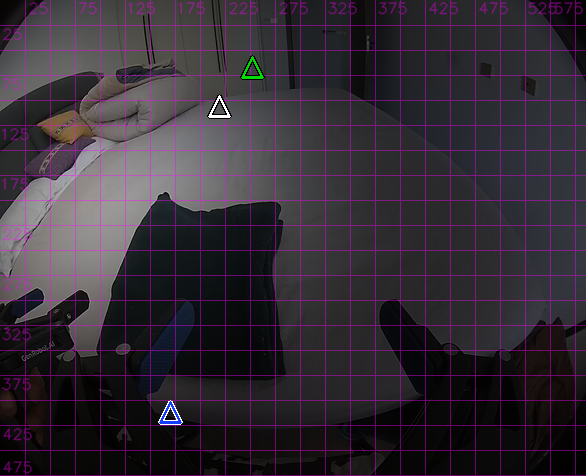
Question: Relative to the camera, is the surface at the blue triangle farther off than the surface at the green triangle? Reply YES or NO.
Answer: NO

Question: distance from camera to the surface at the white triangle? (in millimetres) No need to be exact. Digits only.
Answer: 1113

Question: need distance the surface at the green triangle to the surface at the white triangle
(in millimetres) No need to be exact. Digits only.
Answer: 1268

